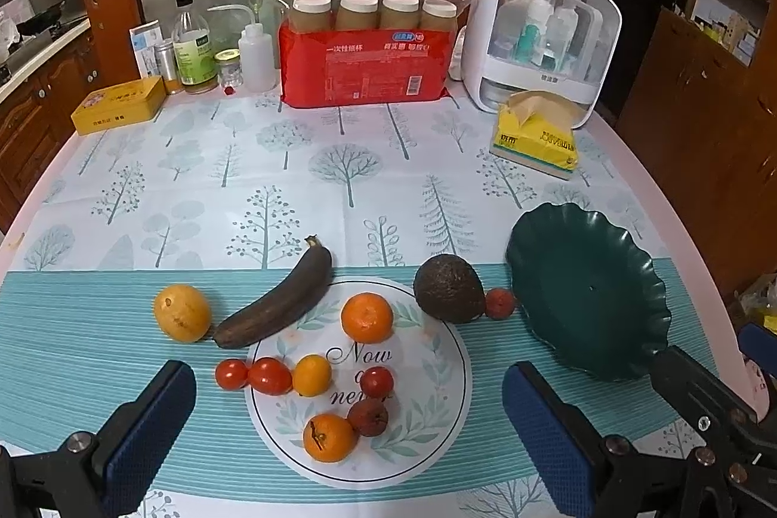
Suppose the fingers open to 5 centimetres. Is the red cherry tomato at pixel (268, 374) too wide to slip between them? Return a boolean. false
Express, in the camera's frame, the shift needed to bring the red cherry tomato at pixel (268, 374) to the location of the orange at pixel (328, 434): left/right, up/down, forward/back. right by 4.9 centimetres, then down by 3.6 centimetres, then back by 3.3 centimetres
